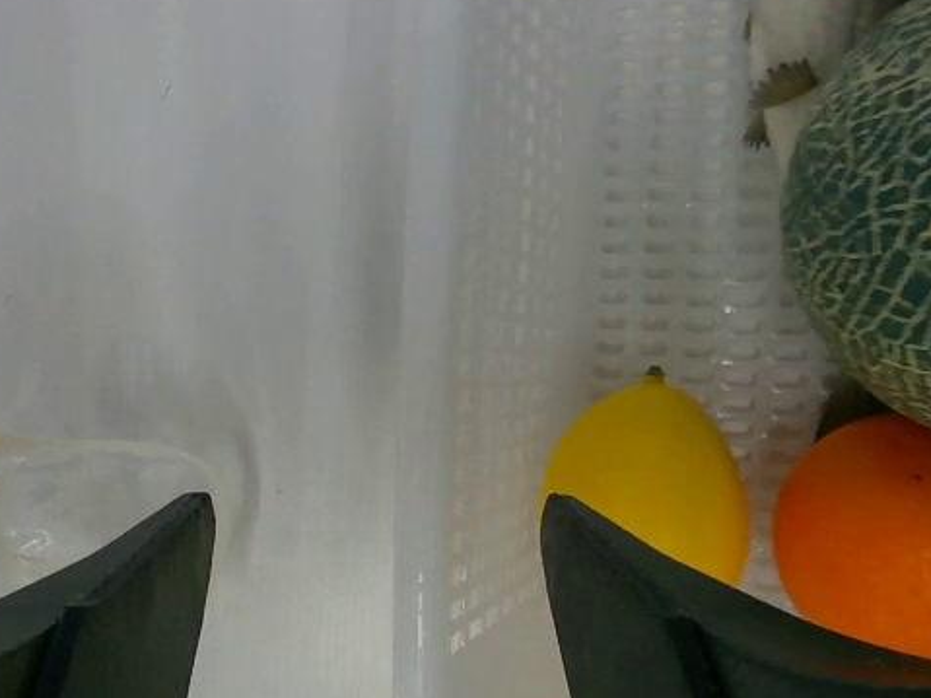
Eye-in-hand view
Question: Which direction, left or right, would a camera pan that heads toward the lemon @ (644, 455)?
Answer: right

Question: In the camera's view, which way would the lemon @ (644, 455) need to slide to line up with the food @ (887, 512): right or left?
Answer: right

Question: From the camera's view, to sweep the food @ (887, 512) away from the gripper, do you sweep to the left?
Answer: no

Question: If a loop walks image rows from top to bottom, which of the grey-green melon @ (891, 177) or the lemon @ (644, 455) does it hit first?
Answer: the grey-green melon

